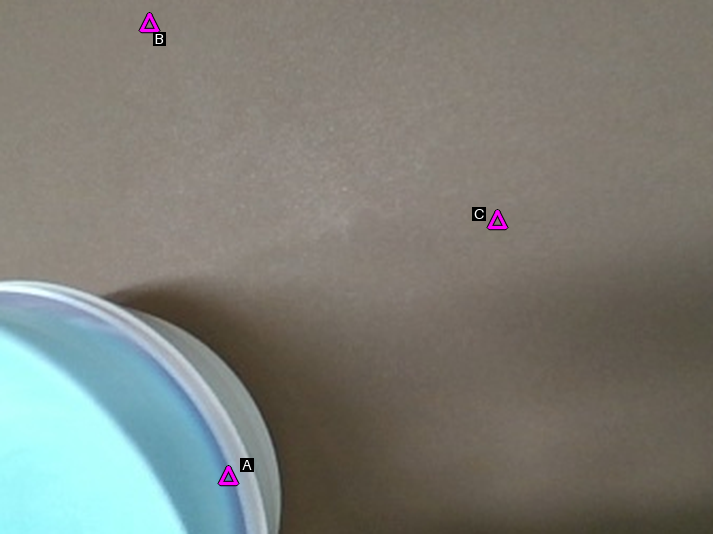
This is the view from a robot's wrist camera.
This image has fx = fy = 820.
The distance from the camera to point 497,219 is 0.207 meters.
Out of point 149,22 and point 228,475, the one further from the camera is point 149,22.
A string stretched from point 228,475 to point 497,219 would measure 0.091 meters.
